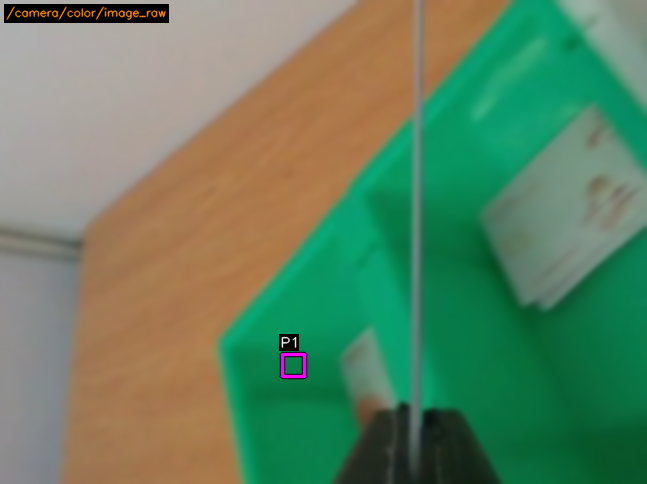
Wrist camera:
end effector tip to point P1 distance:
11 inches.
